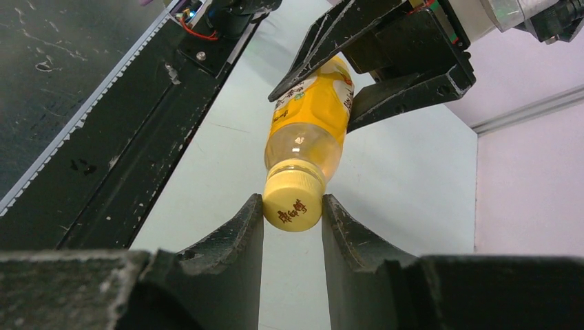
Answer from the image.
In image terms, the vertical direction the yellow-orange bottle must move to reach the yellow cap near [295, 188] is down.
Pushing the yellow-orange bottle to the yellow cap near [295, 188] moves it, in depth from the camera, closer
